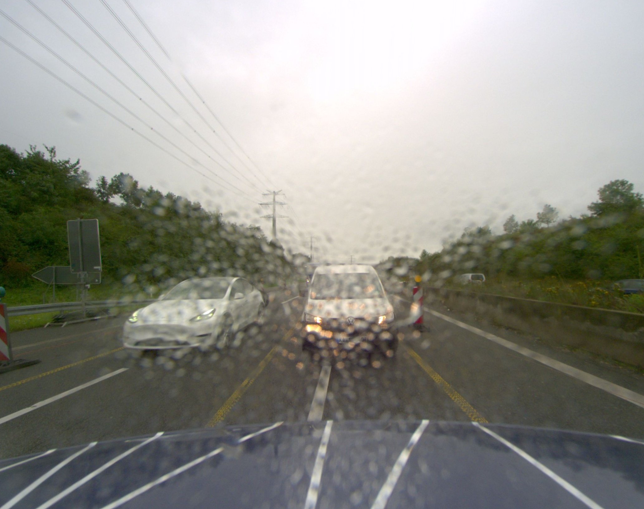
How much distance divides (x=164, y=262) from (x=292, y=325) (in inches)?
1176

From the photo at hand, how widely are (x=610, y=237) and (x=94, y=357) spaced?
60.7 meters

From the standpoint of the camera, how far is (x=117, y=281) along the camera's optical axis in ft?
93.9

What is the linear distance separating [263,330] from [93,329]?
618 centimetres

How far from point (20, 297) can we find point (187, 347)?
89.0ft

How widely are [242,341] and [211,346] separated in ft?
6.65

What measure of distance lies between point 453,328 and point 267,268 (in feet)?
184

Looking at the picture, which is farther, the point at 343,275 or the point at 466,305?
the point at 466,305

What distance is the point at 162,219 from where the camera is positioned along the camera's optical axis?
44.3 m

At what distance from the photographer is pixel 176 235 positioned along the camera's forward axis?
137 feet

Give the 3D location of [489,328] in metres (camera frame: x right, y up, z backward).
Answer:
(4.80, -2.13, -7.81)

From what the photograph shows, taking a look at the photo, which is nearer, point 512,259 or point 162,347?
point 162,347

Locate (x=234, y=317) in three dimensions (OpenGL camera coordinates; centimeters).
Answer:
(-205, -151, -662)

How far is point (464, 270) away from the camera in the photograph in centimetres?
6911

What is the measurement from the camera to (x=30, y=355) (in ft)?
21.8

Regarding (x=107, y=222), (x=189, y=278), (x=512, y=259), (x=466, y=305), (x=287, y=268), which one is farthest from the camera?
(x=287, y=268)

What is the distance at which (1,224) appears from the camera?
22854 millimetres

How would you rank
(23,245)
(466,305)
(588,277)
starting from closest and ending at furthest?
(466,305), (23,245), (588,277)

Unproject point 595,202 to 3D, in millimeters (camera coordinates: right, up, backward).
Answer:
(54784, 10260, -56092)

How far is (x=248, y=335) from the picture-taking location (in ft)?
26.5

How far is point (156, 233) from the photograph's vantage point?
3527cm

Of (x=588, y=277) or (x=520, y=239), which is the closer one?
(x=588, y=277)

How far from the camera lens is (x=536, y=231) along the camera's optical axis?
63.7 metres
